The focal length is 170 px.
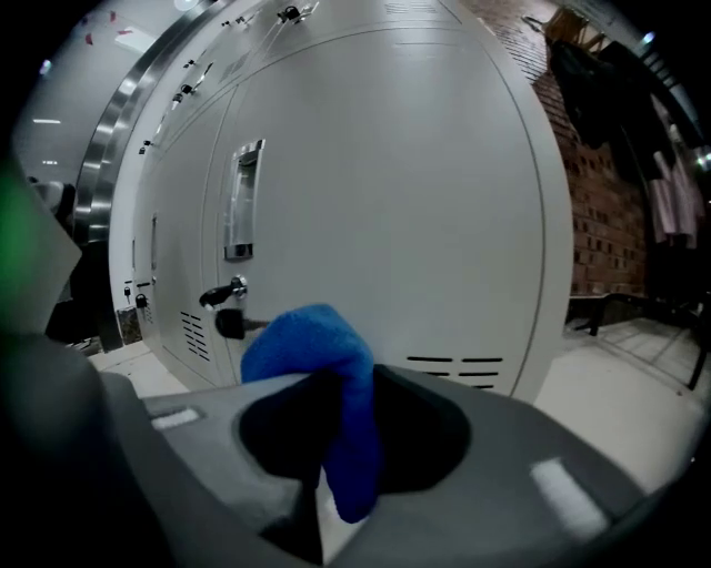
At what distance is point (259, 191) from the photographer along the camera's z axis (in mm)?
117

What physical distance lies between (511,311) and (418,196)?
0.093 metres

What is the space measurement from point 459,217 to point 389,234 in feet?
0.141

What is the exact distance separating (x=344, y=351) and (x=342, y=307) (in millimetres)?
29

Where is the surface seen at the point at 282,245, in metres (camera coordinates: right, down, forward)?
(-0.055, -0.027, 0.116)

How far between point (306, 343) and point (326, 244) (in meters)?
0.063

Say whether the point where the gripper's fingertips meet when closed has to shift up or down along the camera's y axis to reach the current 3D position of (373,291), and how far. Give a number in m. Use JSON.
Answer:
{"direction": "up", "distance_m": 0.048}

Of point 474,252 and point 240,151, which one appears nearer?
point 474,252

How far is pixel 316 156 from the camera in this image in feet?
0.334

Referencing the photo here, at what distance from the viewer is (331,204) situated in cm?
10.4

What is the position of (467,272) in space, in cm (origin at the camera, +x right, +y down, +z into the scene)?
(6.5, -0.6, 8.8)

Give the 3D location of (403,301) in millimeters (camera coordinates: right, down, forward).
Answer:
(28, 11, 100)

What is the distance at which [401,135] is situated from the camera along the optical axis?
8.6 cm

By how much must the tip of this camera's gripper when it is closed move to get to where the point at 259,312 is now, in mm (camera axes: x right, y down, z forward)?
(-76, -28, 23)

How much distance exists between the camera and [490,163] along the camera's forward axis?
2.93 inches

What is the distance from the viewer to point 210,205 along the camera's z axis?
5.30 inches

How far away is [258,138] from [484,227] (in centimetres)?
19.6

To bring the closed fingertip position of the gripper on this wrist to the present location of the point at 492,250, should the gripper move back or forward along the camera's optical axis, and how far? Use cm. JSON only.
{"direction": "back", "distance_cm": 2.4}

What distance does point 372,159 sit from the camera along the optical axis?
0.305 feet

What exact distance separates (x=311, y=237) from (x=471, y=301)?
0.362 feet

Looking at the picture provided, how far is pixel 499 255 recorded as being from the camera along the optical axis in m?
0.082

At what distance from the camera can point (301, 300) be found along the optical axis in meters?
0.118

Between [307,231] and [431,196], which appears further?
[307,231]

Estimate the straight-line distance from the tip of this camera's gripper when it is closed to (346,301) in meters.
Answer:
0.041
